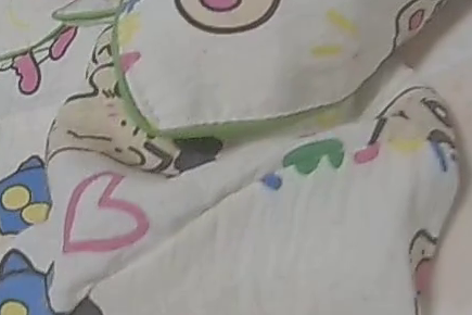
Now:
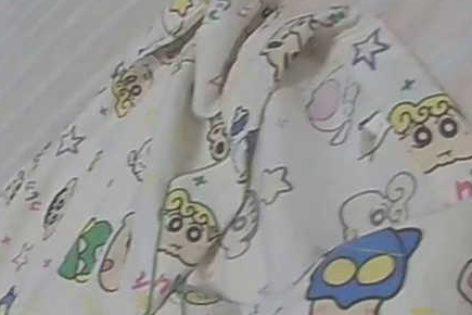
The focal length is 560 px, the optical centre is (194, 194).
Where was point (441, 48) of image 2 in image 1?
out of view
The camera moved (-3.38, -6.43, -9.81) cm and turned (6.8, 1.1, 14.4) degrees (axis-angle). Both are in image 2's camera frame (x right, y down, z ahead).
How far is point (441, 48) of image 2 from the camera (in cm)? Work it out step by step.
Match in image 1: out of view, so can't triangulate
Depth ≈ 26.8 cm
